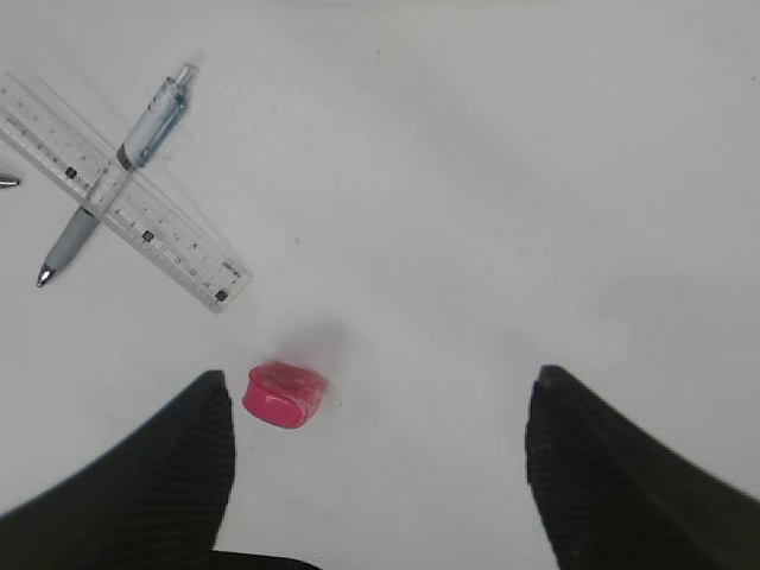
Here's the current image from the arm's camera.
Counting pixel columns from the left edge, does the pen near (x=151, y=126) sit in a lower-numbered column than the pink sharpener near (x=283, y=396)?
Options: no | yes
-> yes
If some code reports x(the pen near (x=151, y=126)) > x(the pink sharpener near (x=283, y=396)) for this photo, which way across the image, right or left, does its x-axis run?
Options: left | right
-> left
